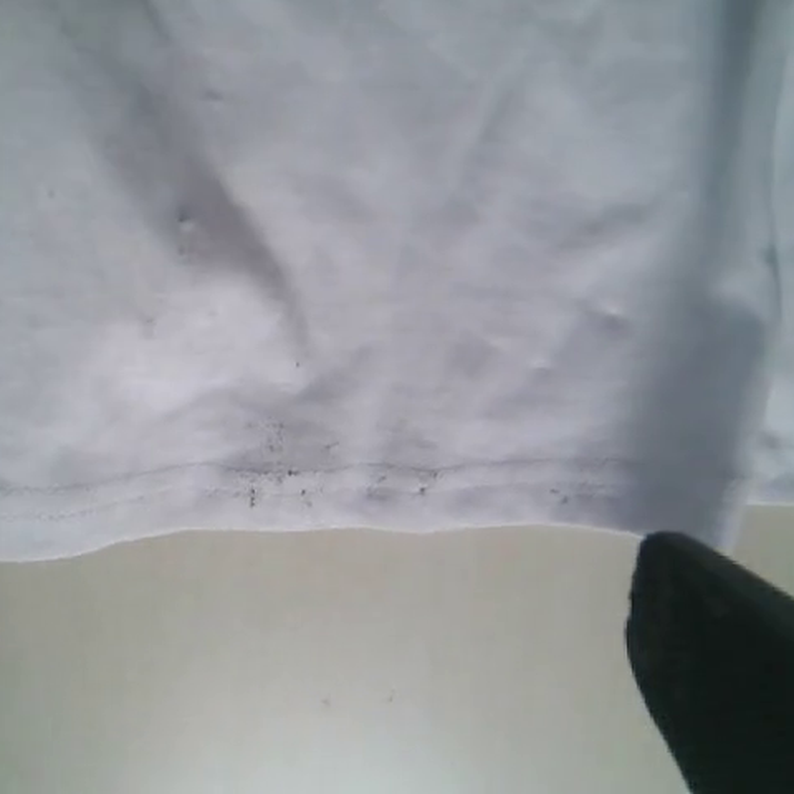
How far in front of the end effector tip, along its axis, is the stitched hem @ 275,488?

0.104 metres

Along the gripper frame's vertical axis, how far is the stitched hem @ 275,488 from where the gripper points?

down by 0.040 metres

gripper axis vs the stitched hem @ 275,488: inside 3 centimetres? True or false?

false

